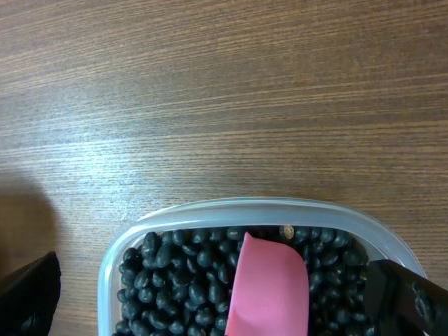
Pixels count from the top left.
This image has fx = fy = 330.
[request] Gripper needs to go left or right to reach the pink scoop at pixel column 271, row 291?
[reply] Easy: right.
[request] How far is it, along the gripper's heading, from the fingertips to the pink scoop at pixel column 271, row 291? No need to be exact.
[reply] Around 3 centimeters to go.
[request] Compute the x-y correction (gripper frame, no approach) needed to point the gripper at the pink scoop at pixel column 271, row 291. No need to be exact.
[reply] Move 2 centimeters to the right and 4 centimeters down.
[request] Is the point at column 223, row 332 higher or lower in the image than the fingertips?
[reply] The point at column 223, row 332 is lower in the image.
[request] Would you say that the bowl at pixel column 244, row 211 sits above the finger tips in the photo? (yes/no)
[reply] Yes.
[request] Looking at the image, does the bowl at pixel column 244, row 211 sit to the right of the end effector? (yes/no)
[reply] yes
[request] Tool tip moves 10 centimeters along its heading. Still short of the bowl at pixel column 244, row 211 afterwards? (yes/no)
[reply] no
